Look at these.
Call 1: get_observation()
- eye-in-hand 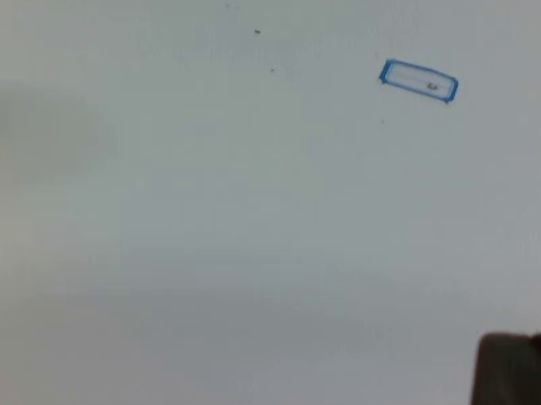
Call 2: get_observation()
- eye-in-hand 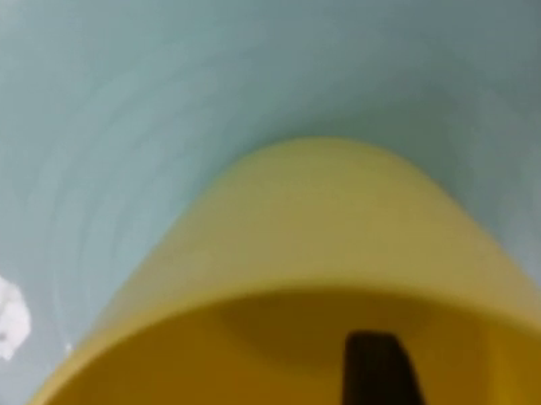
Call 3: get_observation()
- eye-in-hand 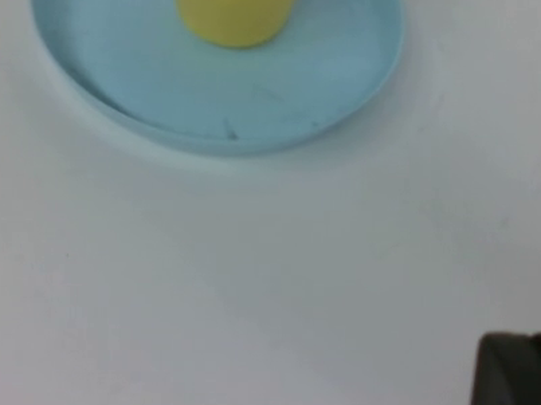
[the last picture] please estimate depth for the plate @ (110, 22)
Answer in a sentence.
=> Measured from the camera, the plate @ (110, 22) is 38.9 cm away.
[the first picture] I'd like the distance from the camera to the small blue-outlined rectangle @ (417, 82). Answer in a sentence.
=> The camera sees the small blue-outlined rectangle @ (417, 82) at a depth of 39.2 cm.
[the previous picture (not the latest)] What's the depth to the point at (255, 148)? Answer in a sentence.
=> Measured from the camera, the point at (255, 148) is 16.8 cm away.
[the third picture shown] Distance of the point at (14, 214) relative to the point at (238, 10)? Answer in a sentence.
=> The real-world distance between the point at (238, 10) and the point at (14, 214) is approximately 13.7 cm.
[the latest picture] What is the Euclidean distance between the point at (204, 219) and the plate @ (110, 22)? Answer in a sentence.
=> From the point at (204, 219) to the plate @ (110, 22) it is 11.7 cm.
